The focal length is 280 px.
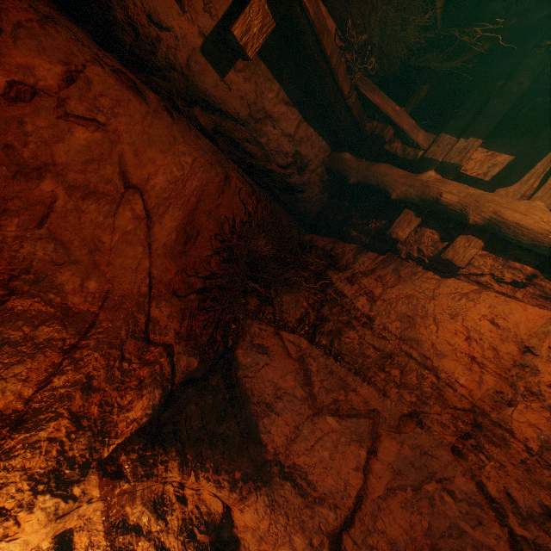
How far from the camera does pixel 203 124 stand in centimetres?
343

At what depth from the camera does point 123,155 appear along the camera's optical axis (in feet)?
8.31

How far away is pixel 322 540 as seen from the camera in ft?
9.59

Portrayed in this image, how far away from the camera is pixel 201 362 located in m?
3.64

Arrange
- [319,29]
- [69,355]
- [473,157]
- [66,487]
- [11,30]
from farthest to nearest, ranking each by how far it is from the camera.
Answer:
[473,157] → [319,29] → [66,487] → [69,355] → [11,30]

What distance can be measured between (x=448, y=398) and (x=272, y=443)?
217cm

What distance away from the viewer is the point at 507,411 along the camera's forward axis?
2.50m

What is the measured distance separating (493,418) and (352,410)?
134cm

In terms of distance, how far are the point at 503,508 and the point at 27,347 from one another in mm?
4311

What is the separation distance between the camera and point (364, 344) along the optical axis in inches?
132

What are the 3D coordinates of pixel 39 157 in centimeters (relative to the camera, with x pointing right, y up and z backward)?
(-181, 91, -211)

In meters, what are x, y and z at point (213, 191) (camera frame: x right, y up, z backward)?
(-0.73, 1.00, -3.27)

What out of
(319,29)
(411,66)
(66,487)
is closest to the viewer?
(66,487)

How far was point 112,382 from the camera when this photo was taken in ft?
9.12

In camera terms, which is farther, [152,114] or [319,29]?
[319,29]

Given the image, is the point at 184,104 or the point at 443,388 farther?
the point at 184,104

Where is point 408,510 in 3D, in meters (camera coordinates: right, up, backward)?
(1.35, -2.38, -2.79)

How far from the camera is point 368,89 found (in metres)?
3.48

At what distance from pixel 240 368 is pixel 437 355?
250 cm

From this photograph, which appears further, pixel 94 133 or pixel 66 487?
pixel 66 487

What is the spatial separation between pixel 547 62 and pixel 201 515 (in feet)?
21.7

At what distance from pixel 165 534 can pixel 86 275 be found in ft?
10.1

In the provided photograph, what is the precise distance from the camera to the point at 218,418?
11.9 ft
